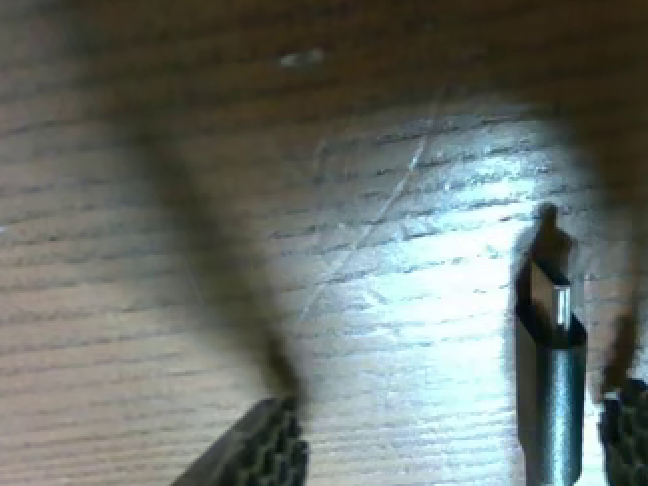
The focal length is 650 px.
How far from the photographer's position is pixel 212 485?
0.076m

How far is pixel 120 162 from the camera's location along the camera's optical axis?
0.076 metres

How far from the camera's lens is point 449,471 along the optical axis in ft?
0.362

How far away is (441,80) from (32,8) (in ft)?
0.129

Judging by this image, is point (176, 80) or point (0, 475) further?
point (0, 475)

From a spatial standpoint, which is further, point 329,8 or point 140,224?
point 140,224

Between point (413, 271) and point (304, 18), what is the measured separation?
0.112 feet

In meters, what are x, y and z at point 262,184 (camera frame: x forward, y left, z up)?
(0.075, 0.007, 0.007)

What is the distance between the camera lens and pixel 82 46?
67 millimetres

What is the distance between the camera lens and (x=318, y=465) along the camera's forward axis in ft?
0.368

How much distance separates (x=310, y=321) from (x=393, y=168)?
0.028 m

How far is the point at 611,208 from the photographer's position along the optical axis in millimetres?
71

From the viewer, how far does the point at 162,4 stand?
0.063 m

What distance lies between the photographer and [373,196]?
0.074 m

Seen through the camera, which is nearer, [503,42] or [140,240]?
[503,42]

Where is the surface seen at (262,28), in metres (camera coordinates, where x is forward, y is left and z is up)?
(0.063, 0.006, 0.021)

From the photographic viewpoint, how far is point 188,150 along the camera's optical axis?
0.074 m

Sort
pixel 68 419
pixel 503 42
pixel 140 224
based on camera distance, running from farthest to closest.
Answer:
pixel 68 419
pixel 140 224
pixel 503 42

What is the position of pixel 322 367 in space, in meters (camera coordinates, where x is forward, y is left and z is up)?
(0.095, 0.000, -0.018)

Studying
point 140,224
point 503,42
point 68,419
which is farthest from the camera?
point 68,419

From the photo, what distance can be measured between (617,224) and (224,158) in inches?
1.81
